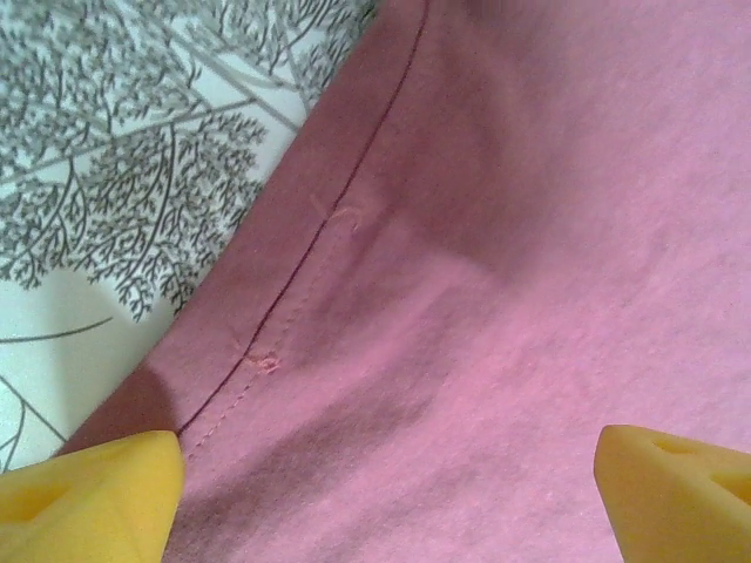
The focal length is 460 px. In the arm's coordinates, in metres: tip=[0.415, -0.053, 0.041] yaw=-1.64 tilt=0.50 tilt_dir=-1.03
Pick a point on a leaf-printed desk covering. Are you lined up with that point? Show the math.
Leaf-printed desk covering: at (153, 114)
Spot straight below the gripper: (345, 399)
Offset right in the image ≈ -0.039 m
Offset up in the image ≈ 0.068 m
Image right, in the arm's axes = (cos(yaw), sin(yaw)) = (cos(-1.64), sin(-1.64)) = (-0.069, -0.998)
Image up, in the arm's axes = (-sin(yaw), cos(yaw)) = (0.998, -0.069)
Move = offset right · image right + offset up · image up = -0.039 · (-0.069, -0.998) + 0.068 · (0.998, -0.069) = (0.071, 0.034) m
New position = tip + move = (0.415, -0.053) + (0.071, 0.034) = (0.486, -0.019) m
Distance to move = √(0.071² + 0.034²) = 0.079 m
Lined up (within 0.02 m)? 0.079 ≥ 0.02, so no
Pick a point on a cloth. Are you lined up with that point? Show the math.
Cloth: at (509, 272)
Spot straight below the gripper: (345, 399)
Offset right in the image ≈ 0.050 m
Offset up in the image ≈ 0.030 m
Image right, in the arm's axes = (cos(yaw), sin(yaw)) = (cos(-1.64), sin(-1.64)) = (-0.069, -0.998)
Image up, in the arm's axes = (-sin(yaw), cos(yaw)) = (0.998, -0.069)
Move = offset right · image right + offset up · image up = 0.050 · (-0.069, -0.998) + 0.030 · (0.998, -0.069) = (0.026, -0.052) m
New position = tip + move = (0.415, -0.053) + (0.026, -0.052) = (0.441, -0.105) m
Distance to move = √(0.026² + (-0.052)²) = 0.058 m
Lined up (within 0.02 m)? 0.058 ≥ 0.02, so no
